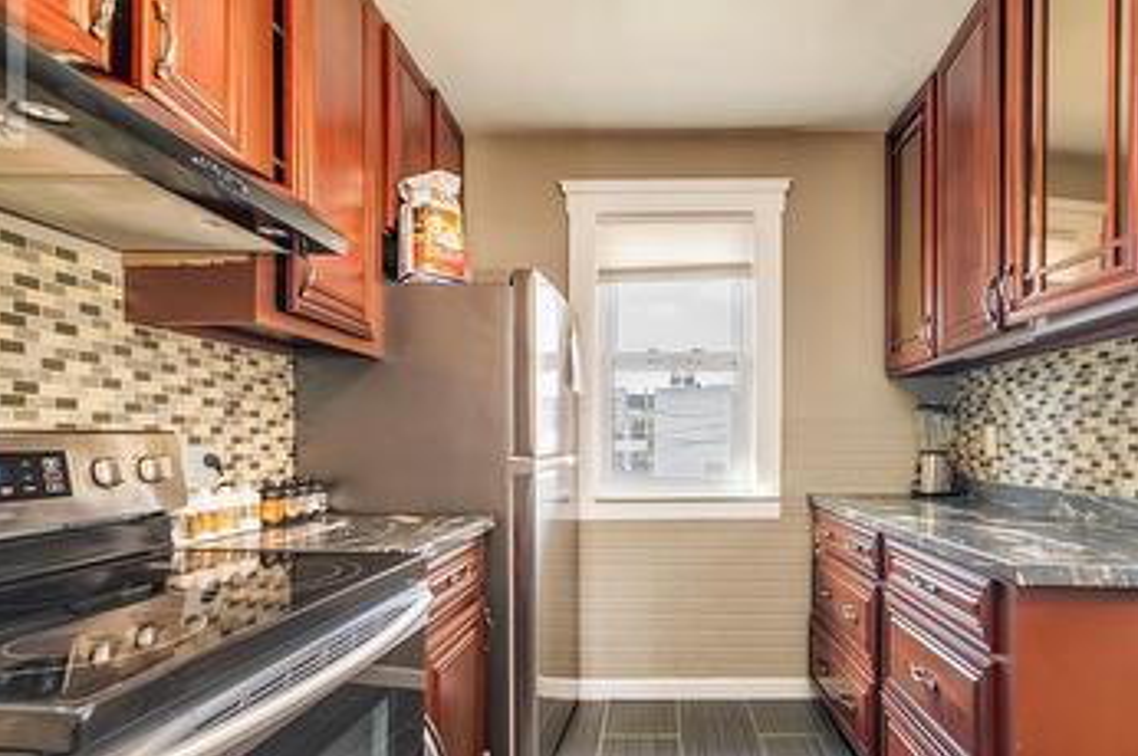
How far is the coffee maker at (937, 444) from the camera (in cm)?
325.3
